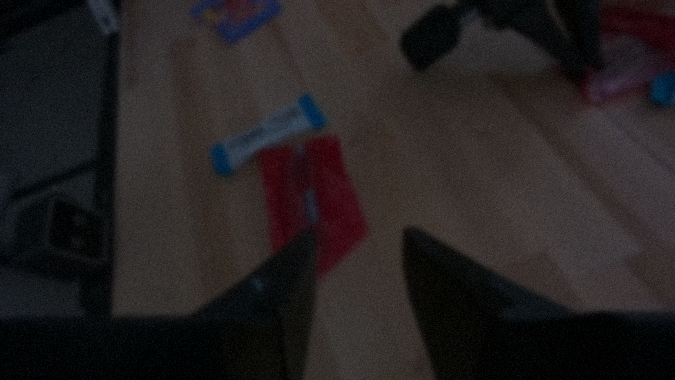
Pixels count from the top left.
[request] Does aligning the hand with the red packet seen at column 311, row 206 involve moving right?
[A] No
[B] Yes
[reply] A
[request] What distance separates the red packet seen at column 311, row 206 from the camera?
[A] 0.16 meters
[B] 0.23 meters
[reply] B
